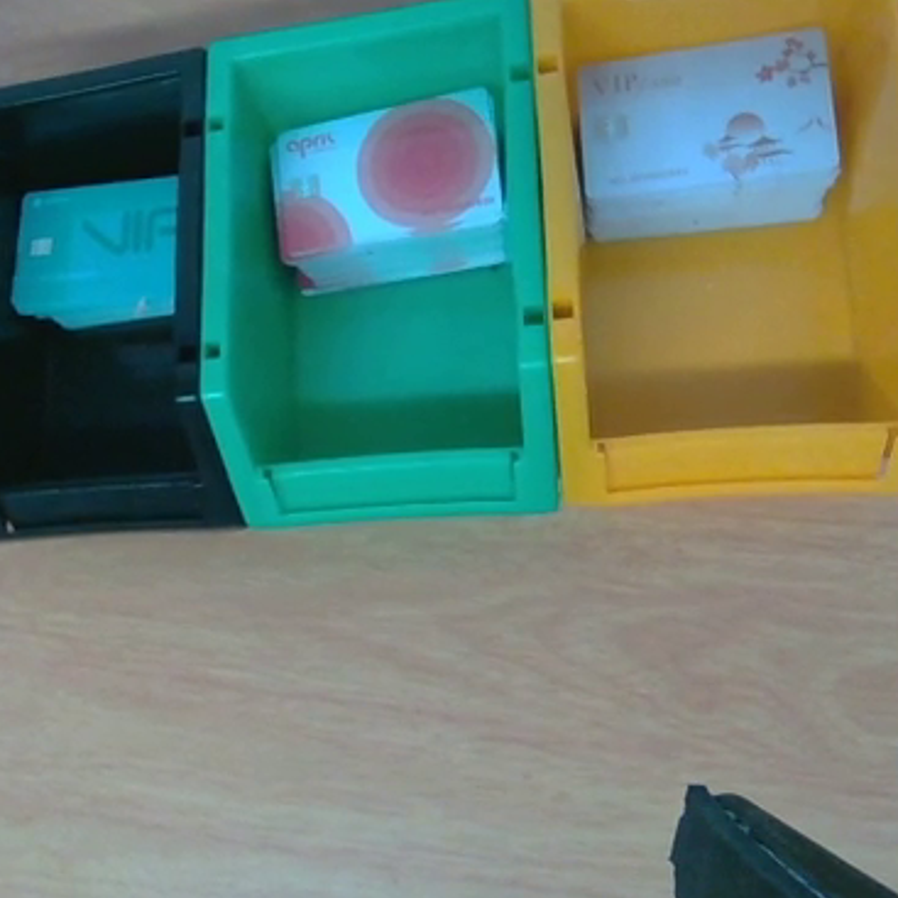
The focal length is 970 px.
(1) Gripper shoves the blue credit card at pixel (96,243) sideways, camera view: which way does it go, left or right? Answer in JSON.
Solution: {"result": "left"}
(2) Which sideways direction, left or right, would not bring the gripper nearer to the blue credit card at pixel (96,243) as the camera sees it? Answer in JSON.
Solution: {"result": "right"}
